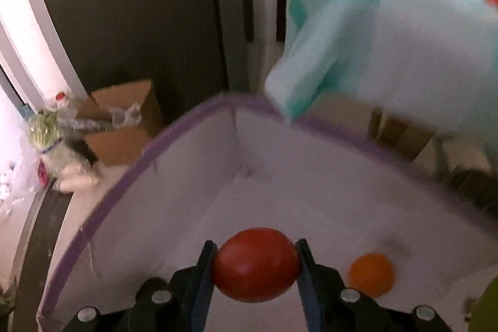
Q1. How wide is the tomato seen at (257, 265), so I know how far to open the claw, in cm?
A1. 3.5 cm

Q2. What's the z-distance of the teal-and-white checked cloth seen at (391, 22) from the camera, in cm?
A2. 8.0 cm

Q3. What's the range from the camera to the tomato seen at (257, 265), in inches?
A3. 3.7 in

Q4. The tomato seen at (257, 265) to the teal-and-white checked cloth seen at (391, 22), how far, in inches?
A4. 4.5 in

